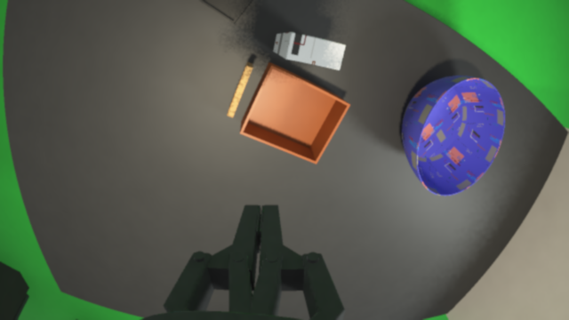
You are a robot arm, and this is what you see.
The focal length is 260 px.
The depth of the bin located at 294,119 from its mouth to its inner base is 5 cm.
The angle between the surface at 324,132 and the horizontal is 89°.
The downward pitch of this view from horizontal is 62°.
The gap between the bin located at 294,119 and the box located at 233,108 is 2 cm.
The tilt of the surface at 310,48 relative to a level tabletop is 0°.
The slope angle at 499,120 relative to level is 86°.
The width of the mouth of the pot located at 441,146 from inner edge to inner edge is 21 cm.
